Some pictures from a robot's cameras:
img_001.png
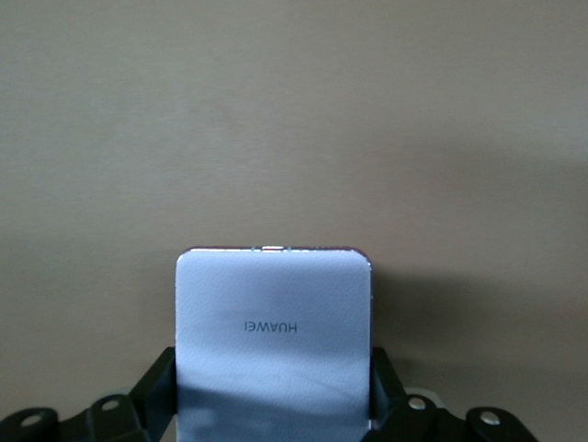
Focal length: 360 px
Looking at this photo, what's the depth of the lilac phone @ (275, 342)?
13.5 cm.
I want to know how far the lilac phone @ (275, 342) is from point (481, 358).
11.6 cm.
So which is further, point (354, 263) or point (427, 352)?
Point (427, 352).
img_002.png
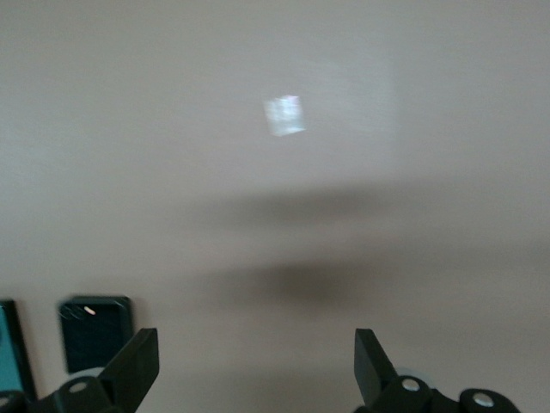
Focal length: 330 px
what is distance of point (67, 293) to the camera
34.5 cm.
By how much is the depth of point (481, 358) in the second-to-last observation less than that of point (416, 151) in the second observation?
10.0 cm.
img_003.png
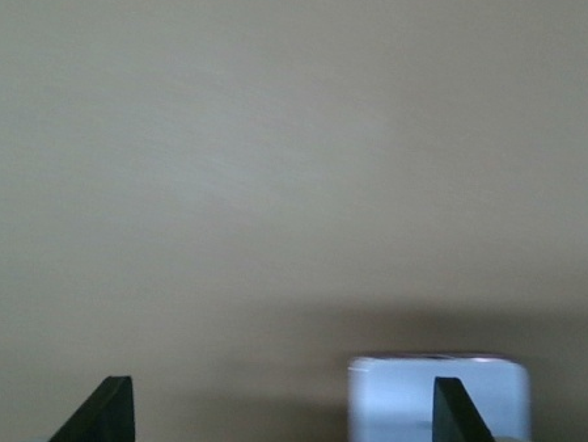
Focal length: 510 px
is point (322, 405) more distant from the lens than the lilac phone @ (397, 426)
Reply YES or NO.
YES.
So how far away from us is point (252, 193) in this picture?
24.8 cm.
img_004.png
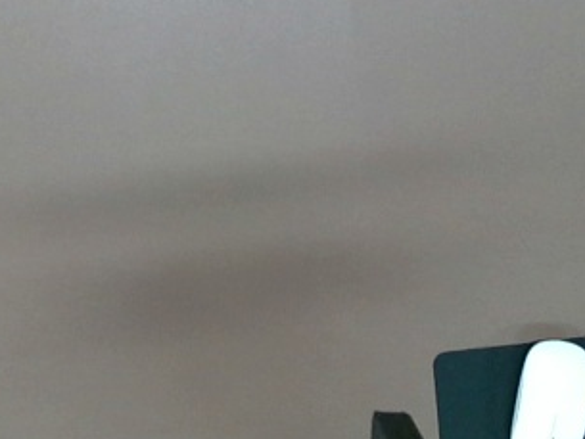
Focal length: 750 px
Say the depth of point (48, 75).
57.0 cm.
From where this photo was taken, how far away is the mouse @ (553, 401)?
67.1 cm.
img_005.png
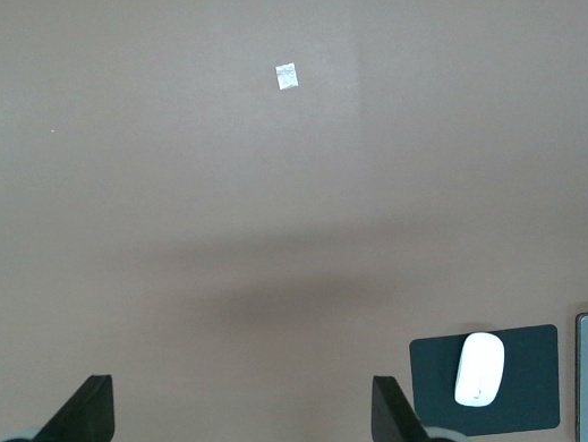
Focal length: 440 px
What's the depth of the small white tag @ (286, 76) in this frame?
56.8 cm.
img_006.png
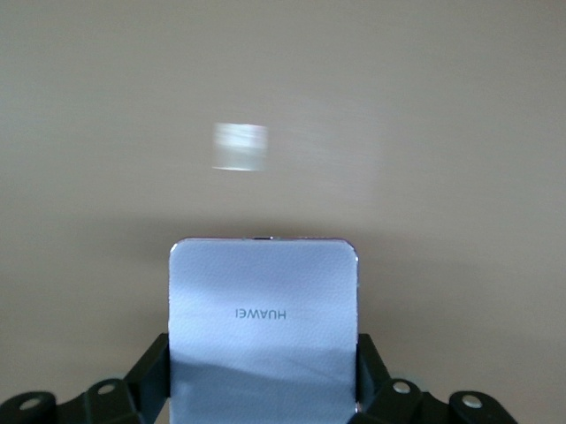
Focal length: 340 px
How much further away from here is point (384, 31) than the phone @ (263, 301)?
8.9 cm.
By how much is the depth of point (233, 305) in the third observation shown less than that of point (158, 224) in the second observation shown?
7.0 cm.
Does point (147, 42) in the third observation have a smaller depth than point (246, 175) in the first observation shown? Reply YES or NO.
NO.
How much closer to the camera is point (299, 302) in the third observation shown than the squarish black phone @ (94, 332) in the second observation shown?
8.8 cm.
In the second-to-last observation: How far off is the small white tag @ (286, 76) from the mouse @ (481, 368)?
48.7 cm.
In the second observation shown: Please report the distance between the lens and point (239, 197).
30.6 cm.
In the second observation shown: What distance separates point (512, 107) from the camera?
26.8 cm.
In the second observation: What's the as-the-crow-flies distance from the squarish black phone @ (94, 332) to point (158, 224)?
13.3 cm.
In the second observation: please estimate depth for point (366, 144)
28.5 cm.
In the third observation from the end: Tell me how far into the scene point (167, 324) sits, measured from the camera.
63.7 cm.
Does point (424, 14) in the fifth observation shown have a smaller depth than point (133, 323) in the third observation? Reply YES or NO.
NO.
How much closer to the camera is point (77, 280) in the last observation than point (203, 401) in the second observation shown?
11.6 cm.
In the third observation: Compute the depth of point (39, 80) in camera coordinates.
25.9 cm.
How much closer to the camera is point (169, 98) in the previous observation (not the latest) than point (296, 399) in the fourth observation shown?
9.6 cm.
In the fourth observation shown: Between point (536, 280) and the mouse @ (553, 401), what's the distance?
10.4 cm.
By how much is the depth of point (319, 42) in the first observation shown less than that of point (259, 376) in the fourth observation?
47.9 cm.
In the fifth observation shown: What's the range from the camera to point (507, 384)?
65.7 cm.
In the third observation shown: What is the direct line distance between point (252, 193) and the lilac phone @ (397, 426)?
12.2 cm.
